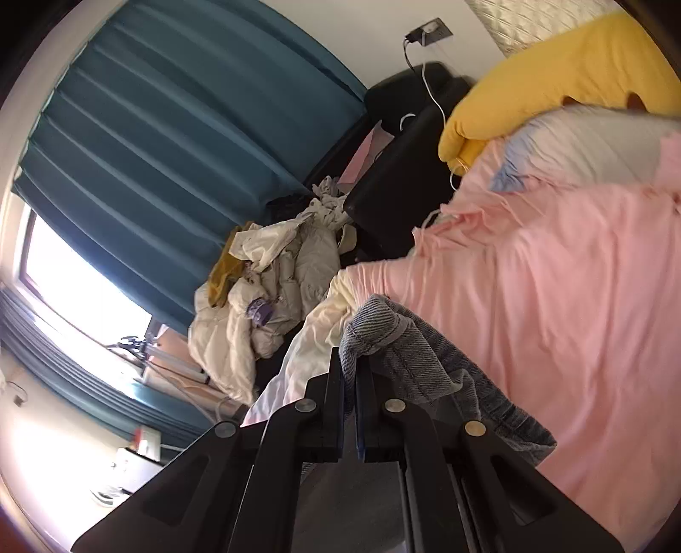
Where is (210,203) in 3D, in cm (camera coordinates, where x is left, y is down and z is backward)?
(67.0, -40.8, -112.5)

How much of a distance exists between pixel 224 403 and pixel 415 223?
1.566 metres

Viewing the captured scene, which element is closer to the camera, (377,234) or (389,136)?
(377,234)

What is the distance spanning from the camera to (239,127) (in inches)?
40.62

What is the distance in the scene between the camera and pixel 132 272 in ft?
3.429

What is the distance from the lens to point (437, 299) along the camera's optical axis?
312mm

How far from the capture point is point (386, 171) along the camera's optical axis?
699mm

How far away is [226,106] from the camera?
95.6 cm

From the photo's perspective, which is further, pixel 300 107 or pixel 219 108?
pixel 300 107

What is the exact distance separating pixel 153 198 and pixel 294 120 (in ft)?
2.705

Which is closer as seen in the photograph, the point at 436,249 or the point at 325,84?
the point at 436,249

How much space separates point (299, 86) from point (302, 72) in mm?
96

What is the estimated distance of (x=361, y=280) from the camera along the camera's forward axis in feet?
1.432

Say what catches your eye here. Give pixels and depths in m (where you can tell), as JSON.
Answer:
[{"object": "pink duvet", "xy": [575, 319]}, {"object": "yellow pillow", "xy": [553, 81]}, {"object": "black chair", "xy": [404, 170], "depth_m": 0.708}]

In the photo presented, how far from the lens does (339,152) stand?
4.062ft

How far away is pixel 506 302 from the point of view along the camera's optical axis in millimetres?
248

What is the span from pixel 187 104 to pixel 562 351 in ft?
4.941

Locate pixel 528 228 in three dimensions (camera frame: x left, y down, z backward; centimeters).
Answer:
(-21.1, -6.6, -24.1)
